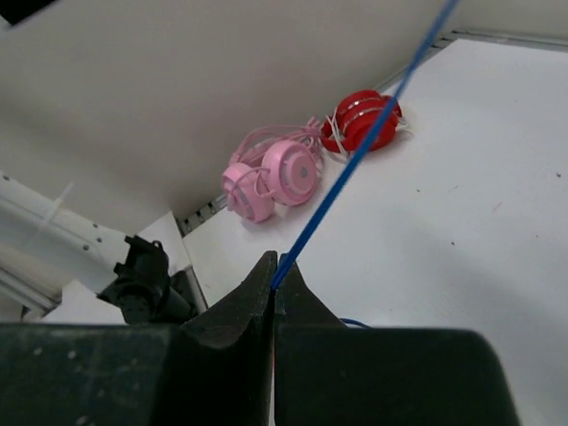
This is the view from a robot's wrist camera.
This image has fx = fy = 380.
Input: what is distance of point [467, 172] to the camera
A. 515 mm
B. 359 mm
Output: A. 515 mm
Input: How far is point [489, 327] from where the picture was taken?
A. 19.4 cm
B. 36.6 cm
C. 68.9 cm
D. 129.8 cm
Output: B. 36.6 cm
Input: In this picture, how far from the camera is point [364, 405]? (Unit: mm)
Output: 29 mm
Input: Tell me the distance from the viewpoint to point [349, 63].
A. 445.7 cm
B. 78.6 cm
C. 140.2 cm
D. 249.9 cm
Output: B. 78.6 cm
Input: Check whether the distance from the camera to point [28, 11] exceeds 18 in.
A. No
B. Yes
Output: A. No
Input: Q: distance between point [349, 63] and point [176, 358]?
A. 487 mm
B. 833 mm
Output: B. 833 mm
